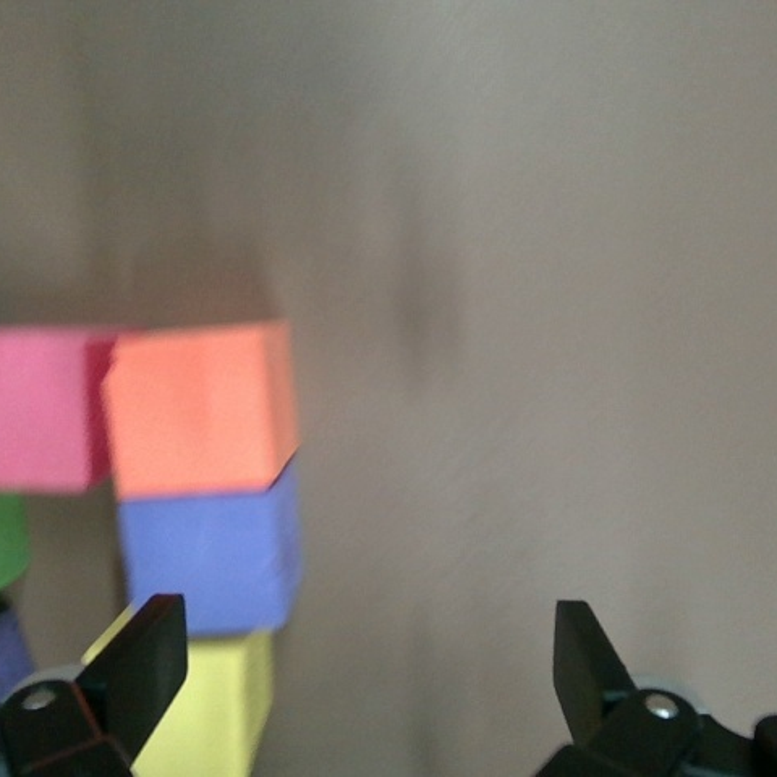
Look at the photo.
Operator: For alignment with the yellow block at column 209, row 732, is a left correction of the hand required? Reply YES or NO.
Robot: YES
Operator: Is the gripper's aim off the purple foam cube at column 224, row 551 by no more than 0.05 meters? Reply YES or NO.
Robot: NO
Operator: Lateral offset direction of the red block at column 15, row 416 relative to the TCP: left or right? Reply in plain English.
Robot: Relative to the end effector, the red block at column 15, row 416 falls on the left.
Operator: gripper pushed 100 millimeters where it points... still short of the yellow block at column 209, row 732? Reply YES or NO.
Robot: NO
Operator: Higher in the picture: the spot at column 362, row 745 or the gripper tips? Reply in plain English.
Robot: In the picture, the gripper tips appear higher than the spot at column 362, row 745.
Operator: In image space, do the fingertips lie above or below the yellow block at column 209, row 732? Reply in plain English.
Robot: In the image, the fingertips are above the yellow block at column 209, row 732.
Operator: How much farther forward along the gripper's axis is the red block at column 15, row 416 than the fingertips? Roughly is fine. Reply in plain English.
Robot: In the gripper's forward direction, the gap from the tips to the red block at column 15, row 416 measures 7 centimeters.
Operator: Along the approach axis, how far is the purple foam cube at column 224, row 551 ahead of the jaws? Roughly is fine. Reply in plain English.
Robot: Along where the gripper points, the separation between its tips and the purple foam cube at column 224, row 551 is 8 centimeters.
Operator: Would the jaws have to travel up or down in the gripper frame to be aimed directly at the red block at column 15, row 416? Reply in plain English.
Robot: In gripper coordinates, pointing straight at the red block at column 15, row 416 requires the gripper to move up.
